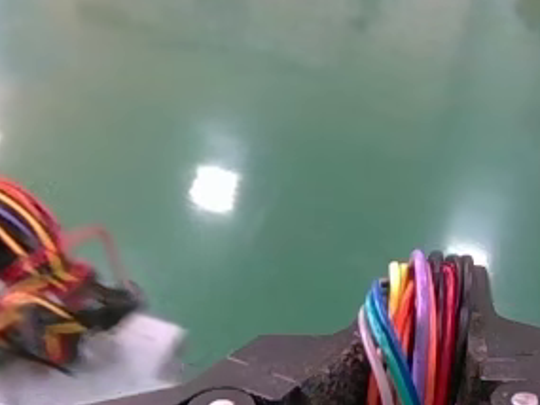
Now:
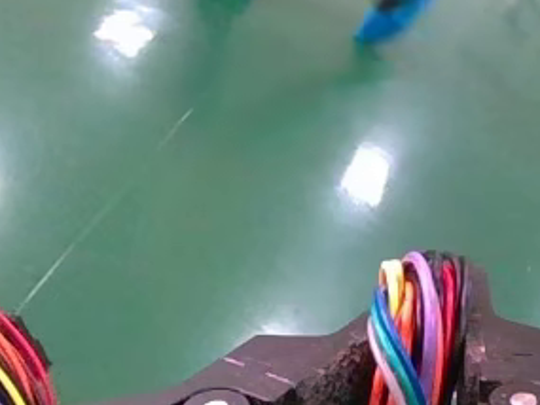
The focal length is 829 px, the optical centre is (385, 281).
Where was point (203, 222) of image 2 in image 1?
[305, 306]
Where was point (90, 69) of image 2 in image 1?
[185, 206]
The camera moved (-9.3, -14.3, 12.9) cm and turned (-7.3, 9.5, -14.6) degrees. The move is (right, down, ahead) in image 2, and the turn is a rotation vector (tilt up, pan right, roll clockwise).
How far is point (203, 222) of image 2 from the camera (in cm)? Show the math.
Match in image 1: (305, 306)
Lens distortion: small
Corrected for the turn = (305, 306) rotated by (7.3, -9.5, 14.6) degrees = (173, 160)
Shift in y = 160 − 222 = -62 px
Pixels from centre = 160 − 281 = -121 px
Depth = (focal length × move down − pixels from centre × move ahead) / shift = (829 × (-14.3) − (-121) × 12.9) / (-62) = (-11854.7 − (-1560.9)) / (-62) = -10293.8 / (-62) = 166.0 cm
